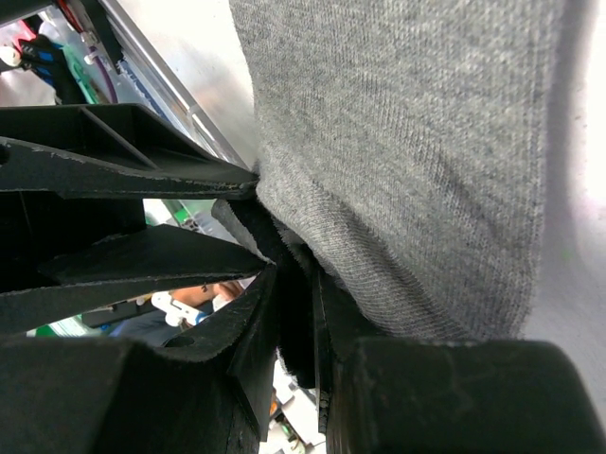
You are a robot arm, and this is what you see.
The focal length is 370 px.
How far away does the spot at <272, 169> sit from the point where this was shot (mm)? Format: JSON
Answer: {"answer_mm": 119}
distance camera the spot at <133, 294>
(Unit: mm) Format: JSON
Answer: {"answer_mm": 137}
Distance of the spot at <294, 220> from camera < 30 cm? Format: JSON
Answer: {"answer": true}
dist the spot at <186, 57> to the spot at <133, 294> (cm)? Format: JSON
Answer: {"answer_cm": 10.7}
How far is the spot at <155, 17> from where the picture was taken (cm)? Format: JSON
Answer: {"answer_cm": 16.9}
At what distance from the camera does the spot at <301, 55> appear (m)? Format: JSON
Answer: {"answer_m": 0.084}
